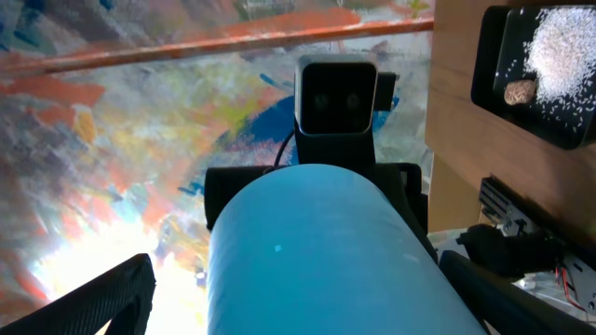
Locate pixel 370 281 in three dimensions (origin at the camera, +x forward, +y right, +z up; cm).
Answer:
(6.0, 1.5, -2.3)

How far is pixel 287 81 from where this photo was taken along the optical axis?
36.62 inches

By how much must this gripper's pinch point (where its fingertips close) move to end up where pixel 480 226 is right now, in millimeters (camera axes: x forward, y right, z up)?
(410, 311, -67)

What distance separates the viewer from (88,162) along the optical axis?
1.030 metres

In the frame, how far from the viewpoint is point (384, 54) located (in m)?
0.905

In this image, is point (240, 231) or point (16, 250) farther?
point (16, 250)

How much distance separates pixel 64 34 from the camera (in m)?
0.851

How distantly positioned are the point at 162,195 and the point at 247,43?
621 millimetres

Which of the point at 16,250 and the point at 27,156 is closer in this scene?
the point at 27,156

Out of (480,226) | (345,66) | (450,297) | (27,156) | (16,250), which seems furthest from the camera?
(16,250)

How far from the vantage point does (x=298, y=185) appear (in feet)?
0.305

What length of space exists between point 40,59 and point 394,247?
1.163 m

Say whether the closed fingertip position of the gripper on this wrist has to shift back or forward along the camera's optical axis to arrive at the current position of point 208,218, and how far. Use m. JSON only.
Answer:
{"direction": "forward", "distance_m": 0.153}

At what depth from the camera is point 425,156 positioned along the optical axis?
106.6 cm

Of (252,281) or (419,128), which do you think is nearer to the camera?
(252,281)

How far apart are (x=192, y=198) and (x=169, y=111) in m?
0.332

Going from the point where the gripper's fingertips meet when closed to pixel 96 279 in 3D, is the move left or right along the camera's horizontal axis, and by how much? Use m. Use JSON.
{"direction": "left", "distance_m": 0.049}

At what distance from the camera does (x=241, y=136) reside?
100.6 centimetres

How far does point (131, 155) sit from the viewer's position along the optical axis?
1.024m

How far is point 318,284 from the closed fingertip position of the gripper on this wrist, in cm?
3.6

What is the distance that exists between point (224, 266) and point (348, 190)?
0.137 feet

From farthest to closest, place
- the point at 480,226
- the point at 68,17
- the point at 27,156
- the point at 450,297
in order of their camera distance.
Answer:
1. the point at 27,156
2. the point at 68,17
3. the point at 480,226
4. the point at 450,297

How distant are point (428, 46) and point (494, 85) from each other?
337 mm

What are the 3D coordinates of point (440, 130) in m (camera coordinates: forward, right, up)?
(0.895, 0.431, 0.105)

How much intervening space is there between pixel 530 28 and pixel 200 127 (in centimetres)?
86.1

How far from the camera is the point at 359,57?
6.48 inches

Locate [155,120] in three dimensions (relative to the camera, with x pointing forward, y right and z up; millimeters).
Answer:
(971, -449, 147)
